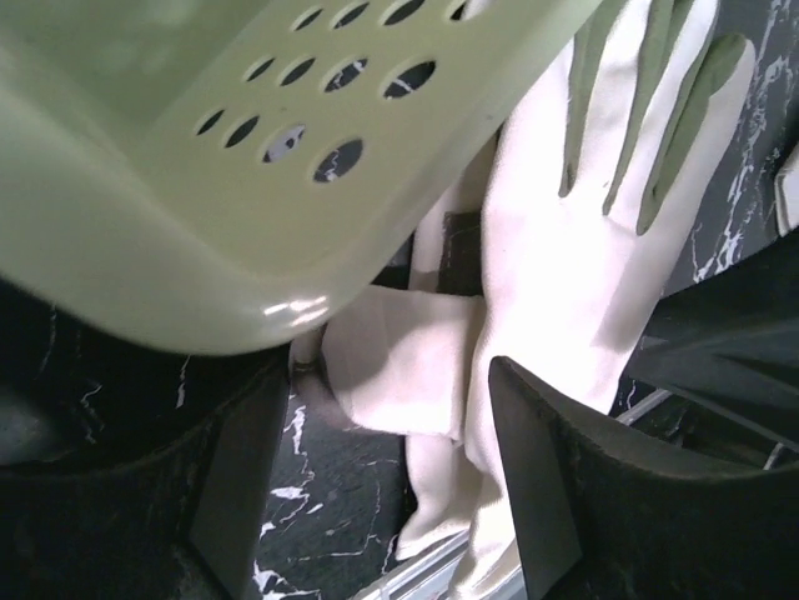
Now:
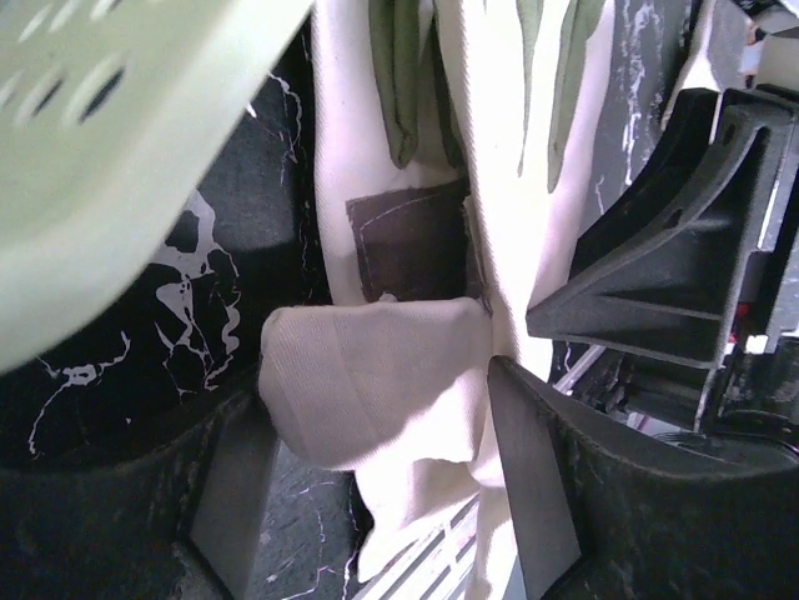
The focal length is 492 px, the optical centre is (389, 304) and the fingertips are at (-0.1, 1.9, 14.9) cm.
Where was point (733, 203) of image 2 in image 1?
out of view
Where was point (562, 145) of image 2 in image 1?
[662, 192]
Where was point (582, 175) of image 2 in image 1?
[681, 225]
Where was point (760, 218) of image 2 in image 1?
out of view
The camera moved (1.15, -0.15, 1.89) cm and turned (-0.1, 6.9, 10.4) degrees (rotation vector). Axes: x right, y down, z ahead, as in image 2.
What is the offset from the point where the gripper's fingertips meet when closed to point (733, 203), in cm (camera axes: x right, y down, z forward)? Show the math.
Match in image 1: out of view, so can't triangulate
Depth by eye ≈ 17.4 cm
Right of the camera ≈ 12.4 cm
Down from the camera ≈ -3.6 cm
Offset = (right, down, depth) − fingertips = (12.4, -3.6, 17.4) − (-0.1, 1.9, 14.9) = (12.5, -5.5, 2.5) cm
Between the fingers? no
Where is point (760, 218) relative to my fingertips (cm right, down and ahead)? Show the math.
Match in image 1: out of view, so can't triangulate
Depth by eye ≈ 17.3 cm
Right of the camera ≈ 13.3 cm
Down from the camera ≈ -3.1 cm
Offset = (right, down, depth) − fingertips = (13.3, -3.1, 17.3) − (-0.1, 1.9, 14.9) = (13.4, -5.0, 2.4) cm
Between the fingers? no
